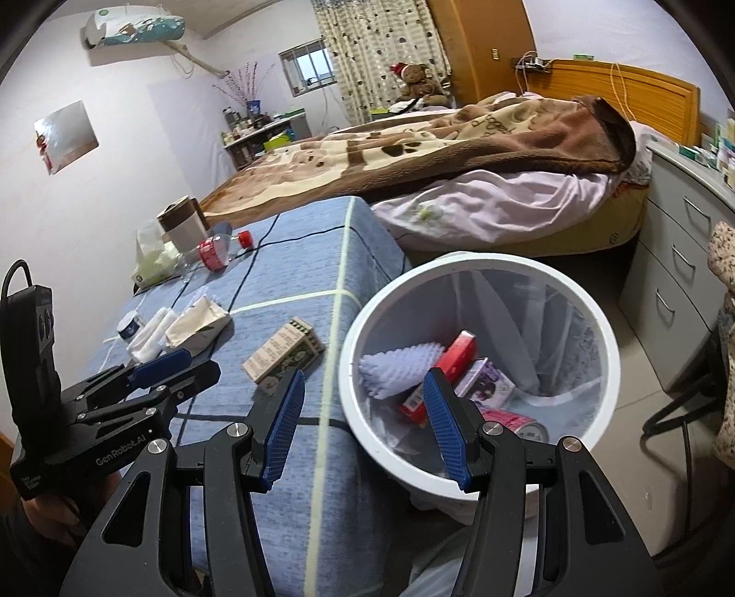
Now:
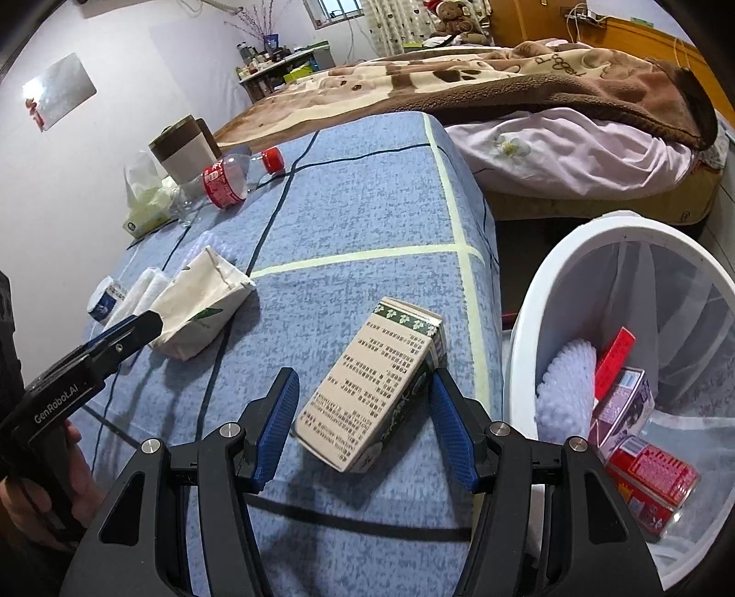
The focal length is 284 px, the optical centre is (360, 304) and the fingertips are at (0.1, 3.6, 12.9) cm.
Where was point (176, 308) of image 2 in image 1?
[184, 329]
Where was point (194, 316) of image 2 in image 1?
[196, 331]
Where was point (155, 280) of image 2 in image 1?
[168, 315]
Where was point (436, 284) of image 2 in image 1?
[320, 310]
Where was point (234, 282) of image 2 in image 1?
[220, 315]
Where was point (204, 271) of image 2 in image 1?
[202, 308]
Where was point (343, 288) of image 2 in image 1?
[276, 315]
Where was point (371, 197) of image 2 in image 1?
[299, 266]
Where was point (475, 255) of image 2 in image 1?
[346, 294]
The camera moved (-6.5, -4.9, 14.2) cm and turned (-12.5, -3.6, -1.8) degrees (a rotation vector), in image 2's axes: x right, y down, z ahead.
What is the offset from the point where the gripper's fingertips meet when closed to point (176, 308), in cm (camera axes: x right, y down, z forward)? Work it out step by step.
Match in image 1: (184, 329)
Lens distortion: noticeable, but triangulation still works here
Corrected for the turn = (184, 329) rotated by (12.5, 3.6, 1.8) degrees = (207, 262)
Shift in y = 262 - 308 = -46 px
Pixels from centre = 262 - 304 = -42 px
Depth = (focal length * move down - pixels from centre * move ahead) / shift = (284 * (-4.9) - (-42) * 14.2) / (-46) = (-1391.6 - (-596.4)) / (-46) = -795.2 / (-46) = 17.3 cm
Right of the camera ≈ -13.2 cm
Down from the camera ≈ 0.3 cm
From the fingertips = (right, down, depth) - fingertips = (-13.2, 0.3, 17.3) - (0.1, 3.6, 12.9) = (-13.3, -3.3, 4.4) cm
Between the fingers? no
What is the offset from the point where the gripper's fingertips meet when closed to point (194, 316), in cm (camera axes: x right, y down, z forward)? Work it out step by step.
Match in image 1: (196, 331)
Lens distortion: noticeable, but triangulation still works here
Corrected for the turn = (196, 331) rotated by (12.5, 3.6, 1.8) degrees = (219, 264)
Shift in y = 264 - 316 = -52 px
Pixels from centre = 264 - 304 = -40 px
Depth = (focal length * move down - pixels from centre * move ahead) / shift = (284 * (-4.9) - (-40) * 14.2) / (-52) = (-1391.6 - (-568)) / (-52) = -823.6 / (-52) = 15.8 cm
Right of the camera ≈ -10.5 cm
Down from the camera ≈ 0.7 cm
From the fingertips = (right, down, depth) - fingertips = (-10.5, 0.7, 15.8) - (0.1, 3.6, 12.9) = (-10.6, -2.9, 2.9) cm
Between the fingers? no
